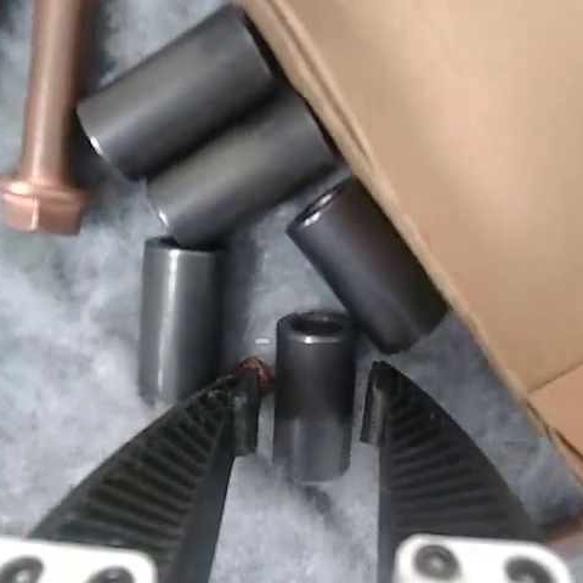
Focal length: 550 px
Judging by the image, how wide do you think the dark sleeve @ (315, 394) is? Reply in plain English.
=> Something like 0.7 inches.
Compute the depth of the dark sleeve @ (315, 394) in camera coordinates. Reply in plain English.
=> Approximately 4.5 inches.
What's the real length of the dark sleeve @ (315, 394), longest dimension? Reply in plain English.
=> It's 1.5 inches long.
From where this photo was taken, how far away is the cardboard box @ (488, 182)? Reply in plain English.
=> The cardboard box @ (488, 182) sits about 4.8 inches away.
